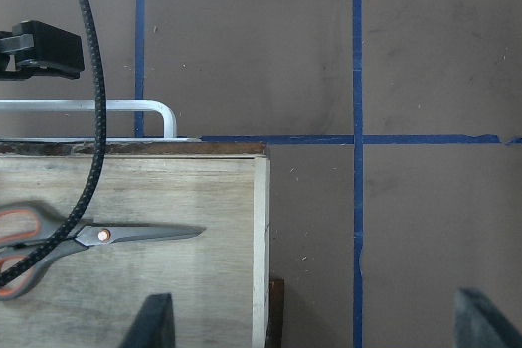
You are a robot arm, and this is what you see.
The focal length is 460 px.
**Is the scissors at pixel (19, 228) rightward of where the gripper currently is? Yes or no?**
No

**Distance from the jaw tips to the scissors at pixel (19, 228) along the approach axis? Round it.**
Approximately 22 centimeters.

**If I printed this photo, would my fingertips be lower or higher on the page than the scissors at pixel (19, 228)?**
Lower.

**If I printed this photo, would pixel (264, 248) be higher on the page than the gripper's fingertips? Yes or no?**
Yes.

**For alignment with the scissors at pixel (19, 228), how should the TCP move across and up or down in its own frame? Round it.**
Left: 23 centimeters / down: 4 centimeters.

